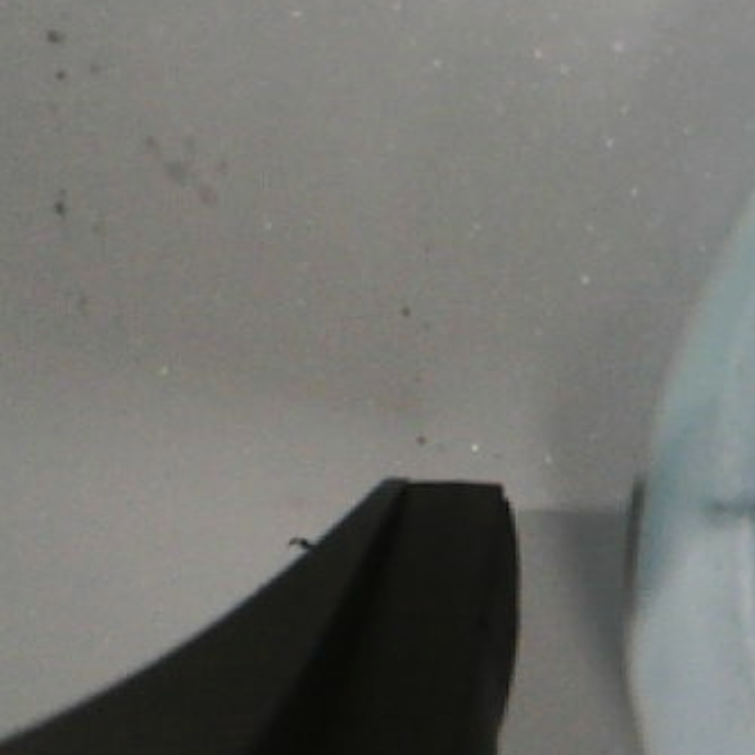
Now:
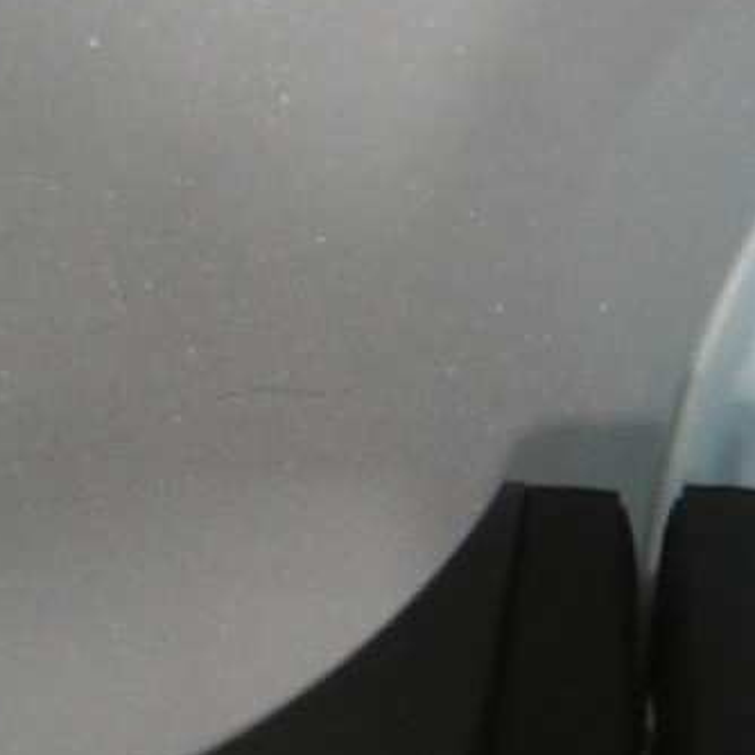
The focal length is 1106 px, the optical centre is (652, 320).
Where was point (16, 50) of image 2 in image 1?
out of view
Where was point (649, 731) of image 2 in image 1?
on the gripper
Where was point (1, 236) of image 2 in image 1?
out of view
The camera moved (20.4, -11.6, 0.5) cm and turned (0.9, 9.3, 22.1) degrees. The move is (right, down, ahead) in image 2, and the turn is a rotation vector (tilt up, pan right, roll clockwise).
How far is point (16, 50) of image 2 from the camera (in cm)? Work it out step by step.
In image 1: out of view, so can't triangulate
Depth ≈ 12.4 cm
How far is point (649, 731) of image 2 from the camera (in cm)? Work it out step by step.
In image 1: it moves with the camera, so can't triangulate
Depth ≈ 8.6 cm
